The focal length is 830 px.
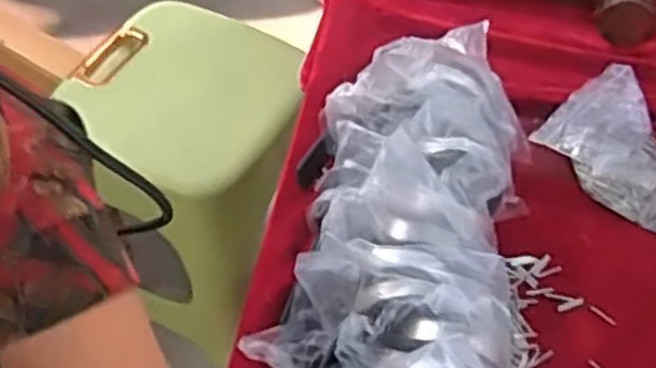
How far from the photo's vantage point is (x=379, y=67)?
0.587 m

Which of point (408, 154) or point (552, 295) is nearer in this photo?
point (408, 154)

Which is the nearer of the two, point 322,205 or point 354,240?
point 354,240

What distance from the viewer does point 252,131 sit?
1070 millimetres

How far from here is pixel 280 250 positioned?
0.595 metres

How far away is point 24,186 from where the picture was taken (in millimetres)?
335

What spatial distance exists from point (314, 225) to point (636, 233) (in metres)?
0.242

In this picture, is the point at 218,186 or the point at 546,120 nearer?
the point at 546,120

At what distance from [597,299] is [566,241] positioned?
5.3cm

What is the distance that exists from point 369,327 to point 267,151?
57.2cm

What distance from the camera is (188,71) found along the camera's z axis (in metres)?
1.120

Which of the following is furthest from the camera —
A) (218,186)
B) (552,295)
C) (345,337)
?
(218,186)

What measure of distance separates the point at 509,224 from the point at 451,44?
142 mm

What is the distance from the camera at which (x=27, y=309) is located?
0.330 metres

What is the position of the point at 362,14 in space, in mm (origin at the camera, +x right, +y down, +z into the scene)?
(33, -156, 764)

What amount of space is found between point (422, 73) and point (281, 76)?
557 mm

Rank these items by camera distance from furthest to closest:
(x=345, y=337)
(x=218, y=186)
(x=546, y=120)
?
1. (x=218, y=186)
2. (x=546, y=120)
3. (x=345, y=337)

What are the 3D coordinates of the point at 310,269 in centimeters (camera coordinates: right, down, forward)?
(-1.0, 5.1, 49.7)

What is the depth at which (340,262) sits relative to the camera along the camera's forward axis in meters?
0.501

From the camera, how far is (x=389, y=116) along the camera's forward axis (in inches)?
23.96

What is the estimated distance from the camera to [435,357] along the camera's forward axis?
1.484 feet

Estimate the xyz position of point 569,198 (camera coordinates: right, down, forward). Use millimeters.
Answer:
(187, 11, 630)

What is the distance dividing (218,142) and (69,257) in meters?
0.725
